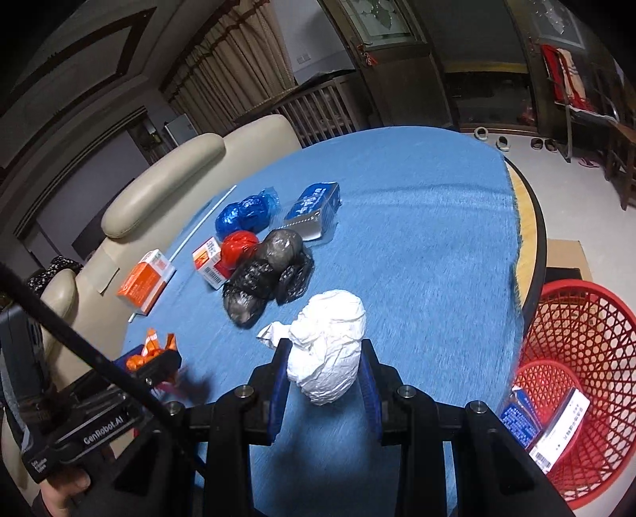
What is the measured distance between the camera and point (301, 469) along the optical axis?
5.31 inches

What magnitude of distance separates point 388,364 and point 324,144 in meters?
0.710

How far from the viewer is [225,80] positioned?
2.441 meters

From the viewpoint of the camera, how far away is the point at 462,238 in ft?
0.710

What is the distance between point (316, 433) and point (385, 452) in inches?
2.06

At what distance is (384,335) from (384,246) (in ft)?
0.356

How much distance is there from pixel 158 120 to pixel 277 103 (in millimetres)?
3128

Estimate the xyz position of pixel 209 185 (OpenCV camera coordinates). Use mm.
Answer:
(-399, -337, 759)

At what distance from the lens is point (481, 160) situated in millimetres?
297

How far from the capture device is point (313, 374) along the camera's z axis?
0.332ft

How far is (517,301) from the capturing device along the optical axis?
141 millimetres

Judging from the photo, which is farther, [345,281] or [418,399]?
[345,281]

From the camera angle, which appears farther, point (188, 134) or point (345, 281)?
point (188, 134)

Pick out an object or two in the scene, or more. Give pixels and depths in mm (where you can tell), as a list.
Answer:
- blue packet [521,418]
- crumpled white paper ball [330,346]: 104 mm
- red mesh basket [588,358]
- white box [561,430]

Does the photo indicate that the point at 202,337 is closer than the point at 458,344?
No

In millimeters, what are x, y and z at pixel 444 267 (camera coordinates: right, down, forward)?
(112, -12, 204)

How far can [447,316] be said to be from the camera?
172 mm

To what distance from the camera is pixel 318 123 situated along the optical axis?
6.408ft
